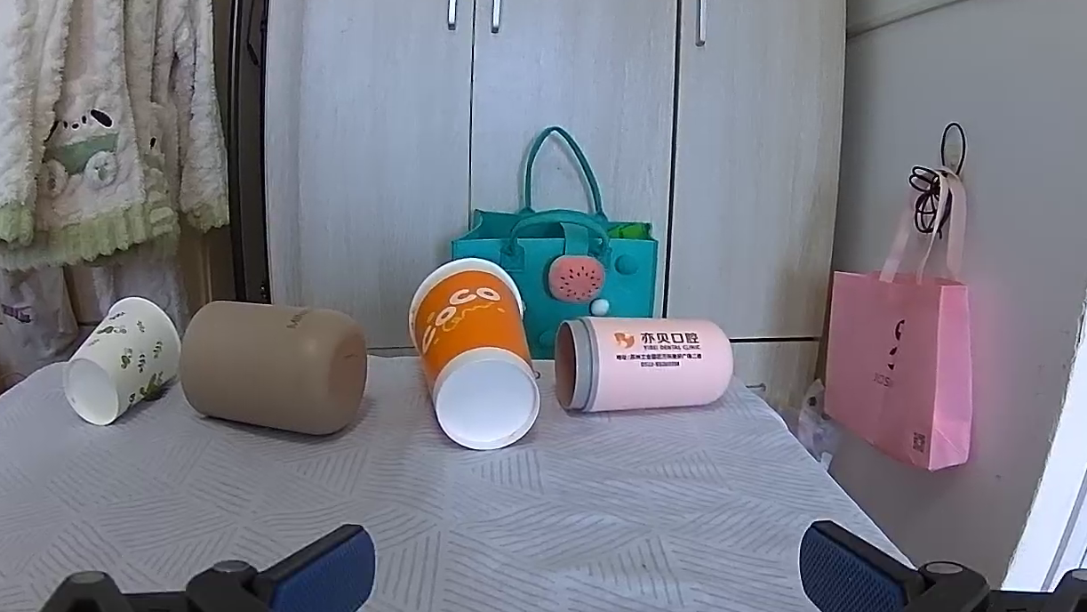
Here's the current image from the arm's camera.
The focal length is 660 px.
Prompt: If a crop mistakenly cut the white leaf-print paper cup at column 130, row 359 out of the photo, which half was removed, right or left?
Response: left

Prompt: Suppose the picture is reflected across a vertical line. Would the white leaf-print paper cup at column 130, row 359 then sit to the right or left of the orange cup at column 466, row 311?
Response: right

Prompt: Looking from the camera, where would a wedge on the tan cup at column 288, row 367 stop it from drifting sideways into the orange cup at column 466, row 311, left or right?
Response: right

